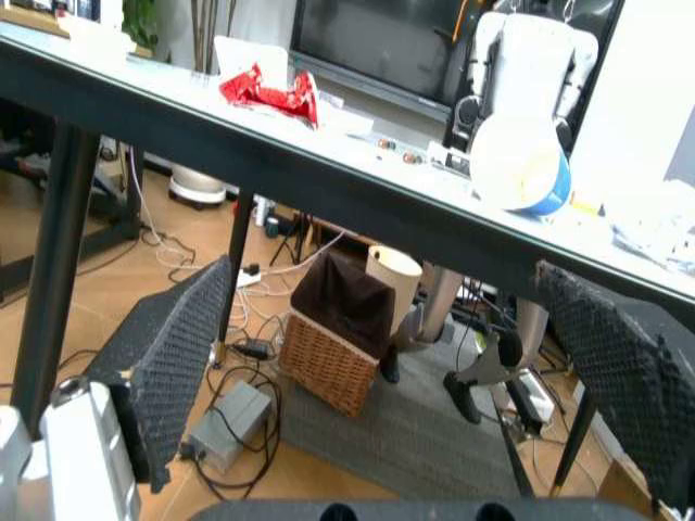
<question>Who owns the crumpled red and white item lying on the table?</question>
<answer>The photo cannot tell</answer>
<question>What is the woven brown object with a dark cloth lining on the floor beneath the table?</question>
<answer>A wicker basket</answer>
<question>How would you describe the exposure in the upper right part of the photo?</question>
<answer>Very bright and overexposed</answer>
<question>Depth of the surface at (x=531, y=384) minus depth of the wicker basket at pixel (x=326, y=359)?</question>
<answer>~2.1 feet.</answer>
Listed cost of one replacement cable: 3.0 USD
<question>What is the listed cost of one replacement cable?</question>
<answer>The listed cost of one replacement cable is 3.0 USD.</answer>
